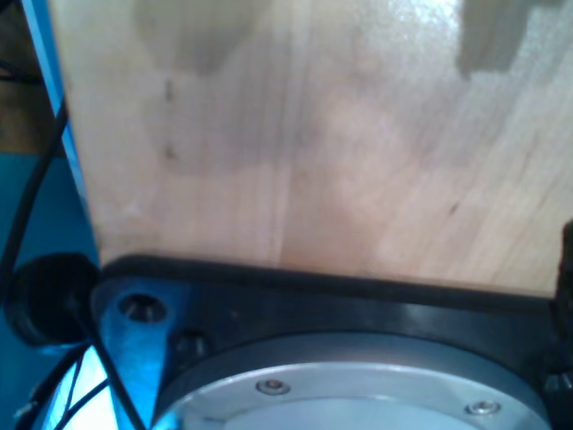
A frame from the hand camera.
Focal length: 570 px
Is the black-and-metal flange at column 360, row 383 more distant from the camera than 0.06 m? Yes
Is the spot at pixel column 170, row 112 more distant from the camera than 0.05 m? Yes
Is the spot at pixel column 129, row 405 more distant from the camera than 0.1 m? Yes
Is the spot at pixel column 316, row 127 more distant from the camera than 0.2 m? No
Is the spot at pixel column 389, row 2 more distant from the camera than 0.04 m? Yes
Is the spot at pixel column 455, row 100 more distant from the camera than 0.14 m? No
